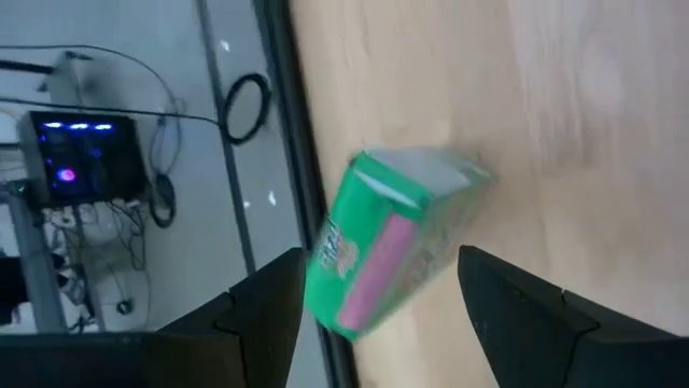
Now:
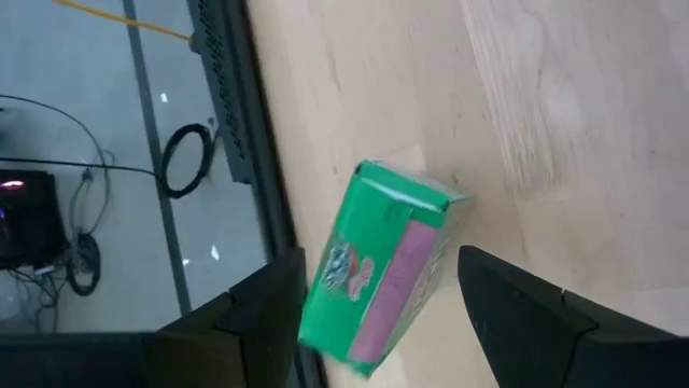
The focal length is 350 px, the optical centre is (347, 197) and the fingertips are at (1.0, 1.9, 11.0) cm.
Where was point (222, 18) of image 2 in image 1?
out of view
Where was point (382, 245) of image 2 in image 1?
[365, 234]
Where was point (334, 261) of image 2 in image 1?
[328, 243]
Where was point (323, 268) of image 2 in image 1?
[320, 248]
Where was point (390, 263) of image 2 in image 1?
[372, 251]
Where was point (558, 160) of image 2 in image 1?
[589, 139]
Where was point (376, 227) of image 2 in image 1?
[361, 218]
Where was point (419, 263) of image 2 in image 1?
[401, 252]
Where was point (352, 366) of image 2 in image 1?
[341, 333]
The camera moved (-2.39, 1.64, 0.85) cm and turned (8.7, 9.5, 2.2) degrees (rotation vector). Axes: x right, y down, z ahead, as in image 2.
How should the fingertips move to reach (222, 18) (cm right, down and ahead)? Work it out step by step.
Same point in image 1: out of view, so can't triangulate
Depth ≈ 27.1 cm
Right of the camera ≈ -9.8 cm
Down from the camera ≈ -14.0 cm
Offset = (right, down, depth) - fingertips = (-9.8, -14.0, 27.1) - (1.0, 1.9, 11.0) = (-10.8, -15.9, 16.1) cm
Between the fingers? no
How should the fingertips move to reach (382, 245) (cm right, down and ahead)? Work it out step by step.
Same point in image 1: (365, 234)
Lens distortion: small
With the camera's turn undone = (365, 234) rotated by (-8.7, -9.5, -2.2) degrees = (309, 290)
Shift in x = 309 - 382 = -73 px
Pixels from centre = 309 - 347 = -38 px
Depth = (focal length * move right - pixels from centre * move ahead) / shift = (350 * (-2.39) - (-38) * 0.85) / (-73) = (-836.5 - (-32.3)) / (-73) = -804.2 / (-73) = 11.0 cm
Right of the camera = (x - centre x) * depth / focal length = (382 - 347) * 11.0 / 350 = 1.1 cm
Down from the camera = (y - centre y) * depth / focal length = (245 - 197) * 11.0 / 350 = 1.5 cm
Offset = (right, down, depth) - fingertips = (1.1, 1.5, 11.0) - (1.0, 1.9, 11.0) = (0.1, -0.4, 0.0) cm
Between the fingers? yes
